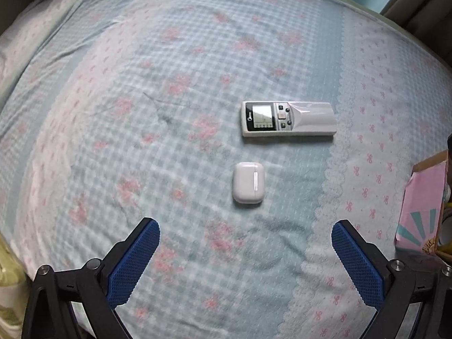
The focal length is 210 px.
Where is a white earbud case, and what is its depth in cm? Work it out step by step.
Location: (247, 182)
Endpoints: (248, 162), (248, 204)
Size in pixels = 204 − 162 = 42 px
Actual size ≈ 6.2 cm
Depth = focal length × actual size / size in pixels = 210 × 6.2 / 42 = 31.0 cm
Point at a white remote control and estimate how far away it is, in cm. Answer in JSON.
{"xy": [288, 118], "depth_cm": 33.0}
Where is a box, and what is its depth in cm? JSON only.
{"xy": [423, 205], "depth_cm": 25.6}
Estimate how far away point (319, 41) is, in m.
0.405
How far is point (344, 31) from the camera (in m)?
0.425
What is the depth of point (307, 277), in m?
0.275
